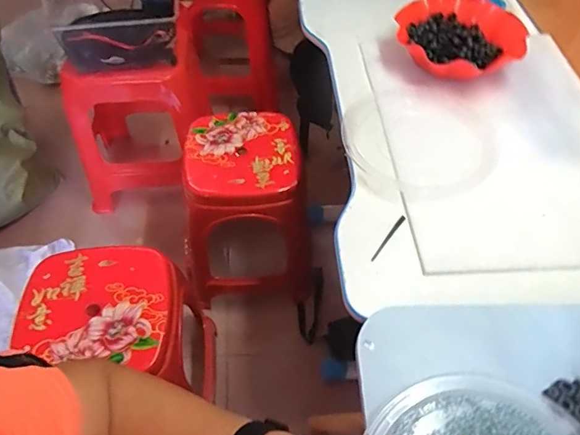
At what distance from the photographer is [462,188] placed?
683 millimetres

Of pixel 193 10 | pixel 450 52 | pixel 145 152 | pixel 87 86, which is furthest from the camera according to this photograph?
pixel 145 152

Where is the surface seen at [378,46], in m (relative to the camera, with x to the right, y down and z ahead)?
(0.174, -0.338, 0.914)

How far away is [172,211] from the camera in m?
1.451

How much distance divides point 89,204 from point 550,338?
1379mm

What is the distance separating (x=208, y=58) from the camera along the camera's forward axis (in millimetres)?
2017

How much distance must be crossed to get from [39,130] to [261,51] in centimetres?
91.7

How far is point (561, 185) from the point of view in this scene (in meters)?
0.719

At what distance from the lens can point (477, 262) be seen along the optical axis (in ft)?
2.012

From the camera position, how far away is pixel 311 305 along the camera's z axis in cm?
126.9

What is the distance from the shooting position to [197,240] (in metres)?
1.060

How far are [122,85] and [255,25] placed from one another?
0.561 m

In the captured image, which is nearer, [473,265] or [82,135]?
[473,265]

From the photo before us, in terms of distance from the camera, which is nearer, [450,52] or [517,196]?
[517,196]

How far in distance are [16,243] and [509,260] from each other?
137.4 cm

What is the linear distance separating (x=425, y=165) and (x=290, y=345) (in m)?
0.692

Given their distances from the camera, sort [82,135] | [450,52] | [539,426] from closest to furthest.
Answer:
[539,426], [450,52], [82,135]

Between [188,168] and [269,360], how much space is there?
1.813ft

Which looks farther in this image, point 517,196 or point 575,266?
point 517,196

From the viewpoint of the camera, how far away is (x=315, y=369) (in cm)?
117.5

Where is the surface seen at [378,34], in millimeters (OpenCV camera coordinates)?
(178, -370, 936)

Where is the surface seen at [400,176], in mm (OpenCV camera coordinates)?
(167, -62, 700)

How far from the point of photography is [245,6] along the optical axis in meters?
1.486
